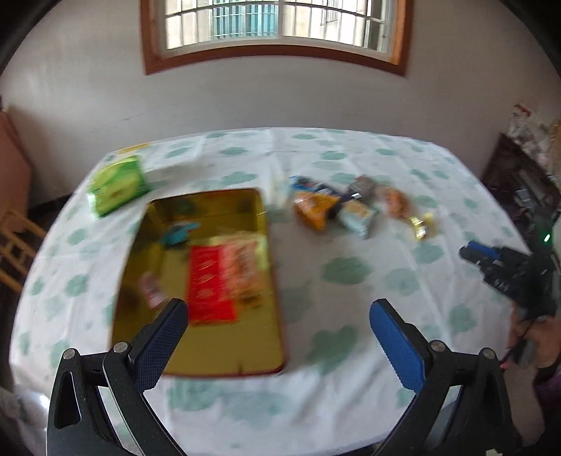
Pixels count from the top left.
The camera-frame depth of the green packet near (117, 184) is 13 in.
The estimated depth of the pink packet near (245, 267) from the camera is 10 in.
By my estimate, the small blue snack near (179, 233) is 11 in from the camera.
